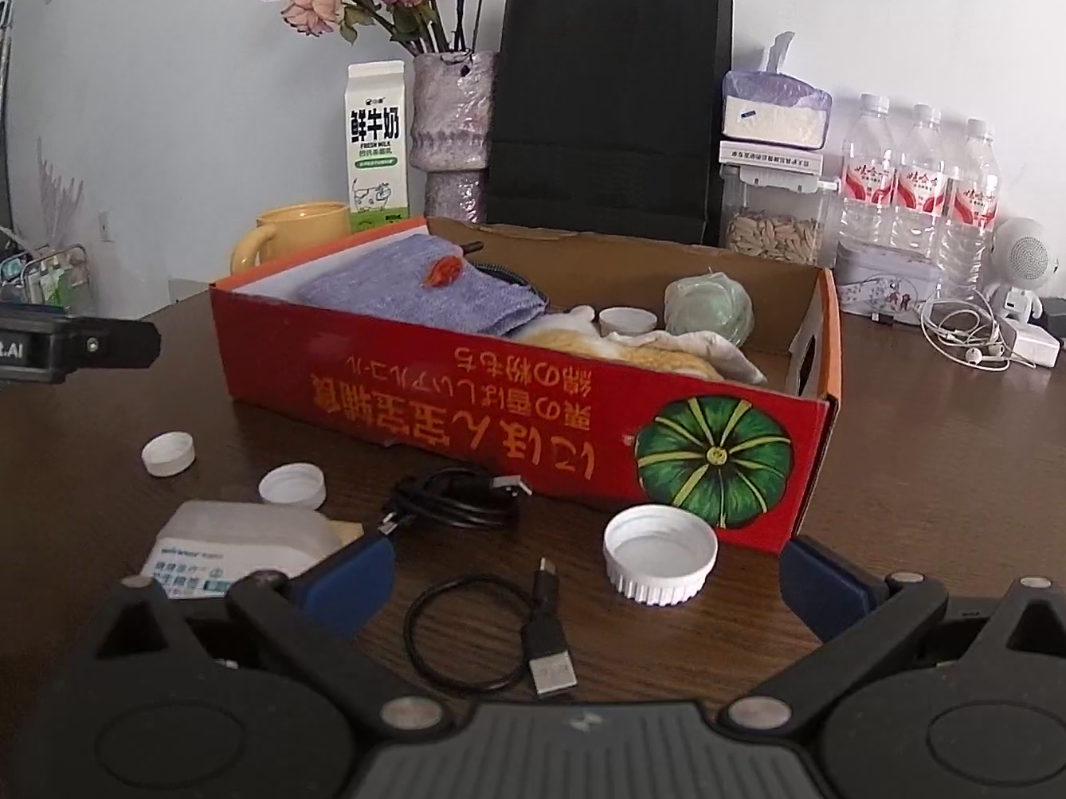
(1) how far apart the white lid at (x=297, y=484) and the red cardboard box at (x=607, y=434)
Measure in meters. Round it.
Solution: 0.14 meters
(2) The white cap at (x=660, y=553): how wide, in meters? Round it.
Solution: 0.04 meters
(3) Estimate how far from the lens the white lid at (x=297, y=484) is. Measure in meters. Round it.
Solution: 0.24 meters
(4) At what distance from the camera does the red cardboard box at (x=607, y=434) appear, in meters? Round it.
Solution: 0.23 meters
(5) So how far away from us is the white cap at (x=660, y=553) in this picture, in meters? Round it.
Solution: 0.21 meters
